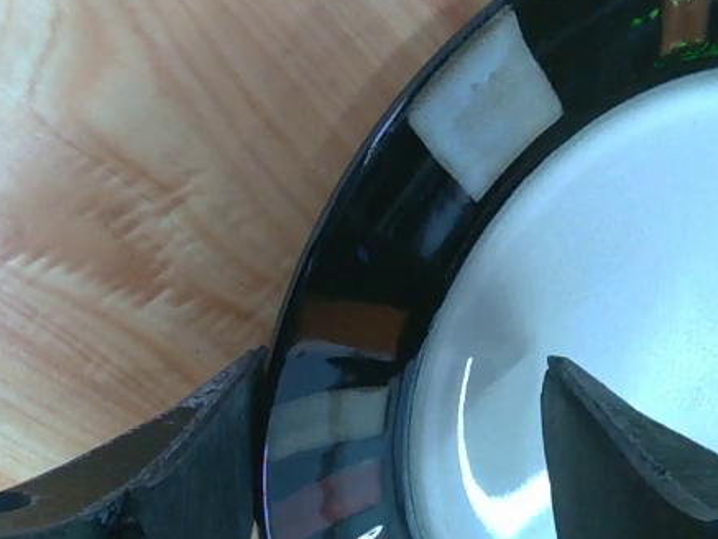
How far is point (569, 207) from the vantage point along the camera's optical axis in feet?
0.519

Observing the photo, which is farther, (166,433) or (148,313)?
(148,313)

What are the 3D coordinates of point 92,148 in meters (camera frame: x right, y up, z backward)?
(-0.049, 0.022, -0.136)

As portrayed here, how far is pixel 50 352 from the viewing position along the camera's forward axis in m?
0.141

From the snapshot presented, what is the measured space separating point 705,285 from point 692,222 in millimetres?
17

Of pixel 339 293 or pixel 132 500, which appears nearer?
pixel 132 500

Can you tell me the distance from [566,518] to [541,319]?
5.3cm

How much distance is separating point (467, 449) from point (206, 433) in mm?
82

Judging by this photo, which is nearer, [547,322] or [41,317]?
[41,317]

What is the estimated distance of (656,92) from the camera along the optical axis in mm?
155

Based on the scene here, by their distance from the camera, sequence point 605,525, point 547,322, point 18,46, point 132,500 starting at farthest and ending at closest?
point 547,322
point 18,46
point 605,525
point 132,500

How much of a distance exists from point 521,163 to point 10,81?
0.322 ft

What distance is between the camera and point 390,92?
15.2 cm

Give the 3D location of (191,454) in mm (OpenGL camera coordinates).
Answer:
(-21, -24, -92)

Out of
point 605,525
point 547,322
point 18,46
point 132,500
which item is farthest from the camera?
point 547,322

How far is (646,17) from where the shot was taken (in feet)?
0.472

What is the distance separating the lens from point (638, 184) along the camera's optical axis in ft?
0.529

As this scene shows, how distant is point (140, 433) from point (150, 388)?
0.163 feet

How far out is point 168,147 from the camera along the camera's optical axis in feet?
0.461

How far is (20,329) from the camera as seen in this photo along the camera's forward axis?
13.8 centimetres

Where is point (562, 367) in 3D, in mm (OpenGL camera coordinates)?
(39, -19, -132)

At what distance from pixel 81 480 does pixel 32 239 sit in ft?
0.220

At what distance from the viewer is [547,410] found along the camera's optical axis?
13.8 cm
